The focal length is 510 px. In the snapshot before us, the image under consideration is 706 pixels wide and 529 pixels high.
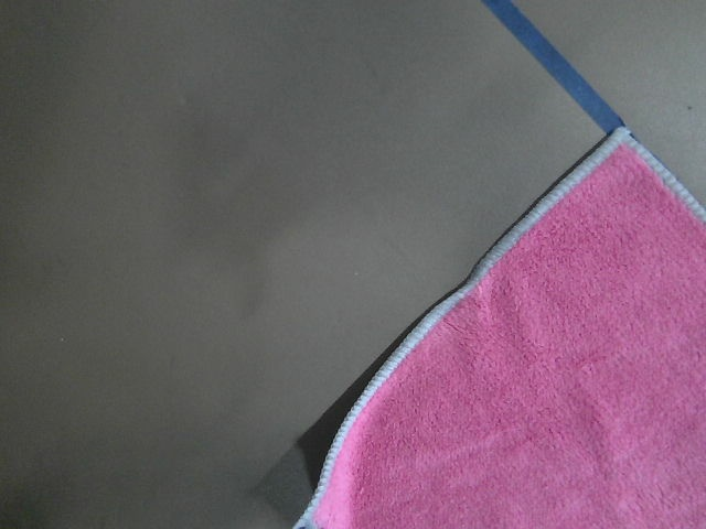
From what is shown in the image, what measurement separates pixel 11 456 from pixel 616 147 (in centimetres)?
32.9

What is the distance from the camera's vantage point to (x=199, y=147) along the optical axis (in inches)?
9.58

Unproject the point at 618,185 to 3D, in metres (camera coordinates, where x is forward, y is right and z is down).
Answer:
(0.246, 0.127, -0.039)

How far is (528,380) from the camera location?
0.25 meters

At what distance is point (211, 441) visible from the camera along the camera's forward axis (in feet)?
0.82

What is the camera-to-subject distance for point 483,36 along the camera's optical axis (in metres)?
0.24

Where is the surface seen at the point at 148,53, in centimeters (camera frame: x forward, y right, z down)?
(24.2, -9.7, -10.1)

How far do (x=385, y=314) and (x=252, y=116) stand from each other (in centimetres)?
11.4

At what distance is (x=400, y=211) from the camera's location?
246 millimetres

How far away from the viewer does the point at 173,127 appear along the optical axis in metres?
0.24

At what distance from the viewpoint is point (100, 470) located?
0.816 ft

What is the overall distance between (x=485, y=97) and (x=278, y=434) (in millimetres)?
191

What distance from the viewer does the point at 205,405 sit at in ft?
0.81

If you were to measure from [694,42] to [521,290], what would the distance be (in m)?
0.15

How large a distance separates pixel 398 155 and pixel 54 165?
164 mm

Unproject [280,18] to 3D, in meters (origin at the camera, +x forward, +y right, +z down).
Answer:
(0.242, -0.034, -0.118)

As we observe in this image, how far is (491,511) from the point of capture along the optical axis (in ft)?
0.81

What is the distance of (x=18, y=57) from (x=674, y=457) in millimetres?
370
